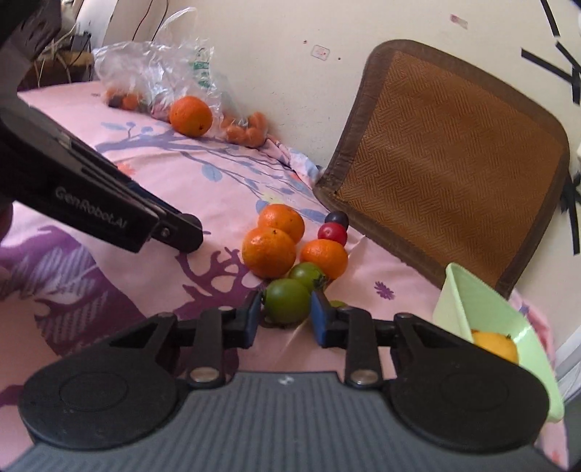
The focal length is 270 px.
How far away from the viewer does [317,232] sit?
0.289 m

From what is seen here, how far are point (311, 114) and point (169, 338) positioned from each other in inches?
17.99

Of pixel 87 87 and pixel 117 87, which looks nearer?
pixel 117 87

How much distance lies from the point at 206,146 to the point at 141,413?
0.383 metres

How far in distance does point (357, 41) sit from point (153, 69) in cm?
36.9

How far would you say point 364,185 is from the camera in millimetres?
430

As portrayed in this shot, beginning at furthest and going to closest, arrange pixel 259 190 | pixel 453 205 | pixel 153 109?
pixel 153 109 > pixel 453 205 > pixel 259 190

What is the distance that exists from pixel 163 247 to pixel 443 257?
386mm

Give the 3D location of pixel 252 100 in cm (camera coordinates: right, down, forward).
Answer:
(-6.6, -26.8, 49.7)

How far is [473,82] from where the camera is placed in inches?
11.32

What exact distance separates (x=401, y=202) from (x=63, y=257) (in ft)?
1.412

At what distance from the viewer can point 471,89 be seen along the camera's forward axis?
29.3 centimetres

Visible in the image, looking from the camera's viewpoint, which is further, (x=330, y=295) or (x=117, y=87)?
(x=117, y=87)

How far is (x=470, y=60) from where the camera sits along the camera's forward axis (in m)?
0.285

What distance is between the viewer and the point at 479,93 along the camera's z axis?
0.944ft

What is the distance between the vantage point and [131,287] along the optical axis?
139 millimetres

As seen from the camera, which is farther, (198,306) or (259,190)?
(259,190)

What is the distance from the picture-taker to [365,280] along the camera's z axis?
248 millimetres

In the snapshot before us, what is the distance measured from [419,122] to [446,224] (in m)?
0.164

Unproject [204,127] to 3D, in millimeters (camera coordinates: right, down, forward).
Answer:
(-123, -161, 379)

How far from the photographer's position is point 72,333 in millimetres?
98

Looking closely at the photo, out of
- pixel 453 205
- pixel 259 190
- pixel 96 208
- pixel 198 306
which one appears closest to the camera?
pixel 96 208

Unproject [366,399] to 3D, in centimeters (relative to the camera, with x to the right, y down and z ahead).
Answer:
(1.7, 3.5, 4.8)
